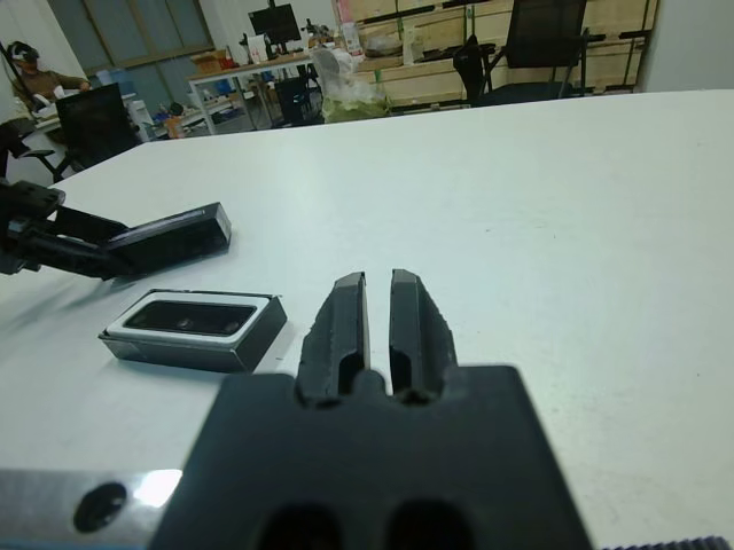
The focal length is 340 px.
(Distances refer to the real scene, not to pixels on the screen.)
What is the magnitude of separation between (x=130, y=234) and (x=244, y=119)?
4166 millimetres

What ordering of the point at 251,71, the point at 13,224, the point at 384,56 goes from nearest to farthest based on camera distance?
the point at 13,224 → the point at 384,56 → the point at 251,71

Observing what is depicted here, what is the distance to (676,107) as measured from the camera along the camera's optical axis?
0.435m

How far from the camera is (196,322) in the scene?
209 mm

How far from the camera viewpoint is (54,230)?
0.941 feet

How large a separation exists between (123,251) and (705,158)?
0.552 m

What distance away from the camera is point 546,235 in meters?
0.260

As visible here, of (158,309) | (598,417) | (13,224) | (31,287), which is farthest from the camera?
(31,287)

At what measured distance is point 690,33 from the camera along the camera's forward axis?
168.3 centimetres

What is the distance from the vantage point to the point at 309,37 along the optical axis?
3.306 m

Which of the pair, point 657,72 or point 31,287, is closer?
point 31,287

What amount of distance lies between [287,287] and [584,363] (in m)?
0.201

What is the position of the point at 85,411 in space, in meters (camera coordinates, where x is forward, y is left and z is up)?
(0.195, 0.171, -0.069)

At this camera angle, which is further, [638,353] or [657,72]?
[657,72]

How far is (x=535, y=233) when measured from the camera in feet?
0.871

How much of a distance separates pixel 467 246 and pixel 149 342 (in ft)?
0.740

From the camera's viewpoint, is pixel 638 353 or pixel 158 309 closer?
pixel 638 353

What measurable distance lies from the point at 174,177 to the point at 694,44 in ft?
8.359

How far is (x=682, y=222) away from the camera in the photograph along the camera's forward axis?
24.5cm

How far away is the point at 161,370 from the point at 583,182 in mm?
375

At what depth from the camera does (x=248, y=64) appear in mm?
3087

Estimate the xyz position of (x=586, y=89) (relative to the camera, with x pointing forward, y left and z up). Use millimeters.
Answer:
(2176, -1341, 1319)

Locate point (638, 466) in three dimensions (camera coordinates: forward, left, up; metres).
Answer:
(0.130, -0.101, -0.067)
